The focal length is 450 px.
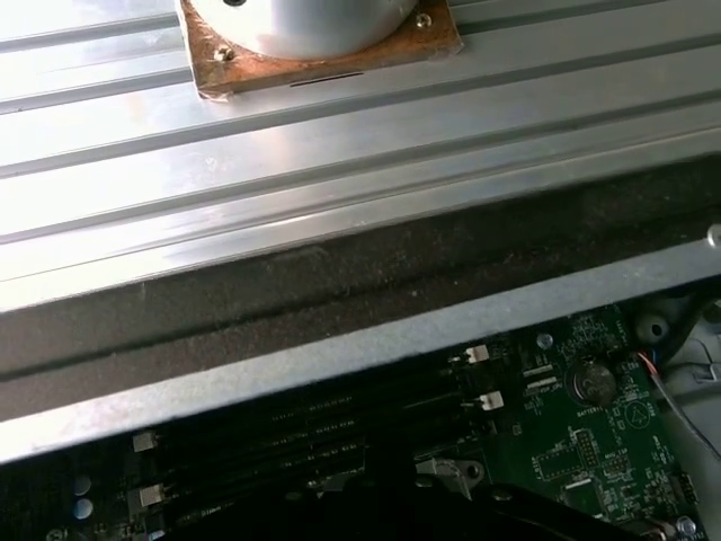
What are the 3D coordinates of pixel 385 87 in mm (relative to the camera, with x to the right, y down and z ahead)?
(15, -113, 265)

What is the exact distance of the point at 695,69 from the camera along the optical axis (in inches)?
11.20

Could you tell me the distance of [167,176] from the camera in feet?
0.800

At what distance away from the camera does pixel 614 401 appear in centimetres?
21.0

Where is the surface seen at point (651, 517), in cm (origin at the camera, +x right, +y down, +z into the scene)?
(13.1, 10.9, 19.9)

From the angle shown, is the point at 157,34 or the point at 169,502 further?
the point at 157,34

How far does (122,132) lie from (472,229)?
0.249 m

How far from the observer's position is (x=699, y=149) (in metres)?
0.271

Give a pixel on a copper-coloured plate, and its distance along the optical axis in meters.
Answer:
(260, 73), 0.252 meters

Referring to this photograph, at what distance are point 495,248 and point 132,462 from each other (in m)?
0.192

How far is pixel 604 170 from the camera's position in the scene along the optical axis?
26.4 cm

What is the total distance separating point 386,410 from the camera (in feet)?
0.656

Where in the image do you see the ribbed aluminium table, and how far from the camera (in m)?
[337, 148], 0.254 m

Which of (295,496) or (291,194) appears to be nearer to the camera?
(295,496)

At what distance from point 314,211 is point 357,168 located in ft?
0.116

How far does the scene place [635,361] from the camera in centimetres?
21.6

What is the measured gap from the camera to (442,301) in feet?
0.206

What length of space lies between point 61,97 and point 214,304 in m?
0.267

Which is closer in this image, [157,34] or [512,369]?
[512,369]
